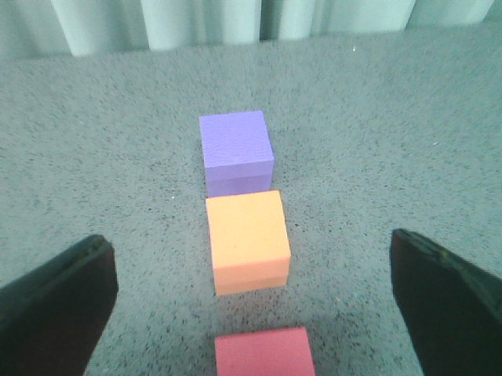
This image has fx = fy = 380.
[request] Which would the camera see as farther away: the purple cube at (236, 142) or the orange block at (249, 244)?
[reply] the purple cube
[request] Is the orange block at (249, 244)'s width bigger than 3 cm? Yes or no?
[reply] yes
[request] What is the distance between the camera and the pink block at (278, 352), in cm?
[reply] 24.0 cm
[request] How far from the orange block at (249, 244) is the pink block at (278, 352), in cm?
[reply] 7.4 cm
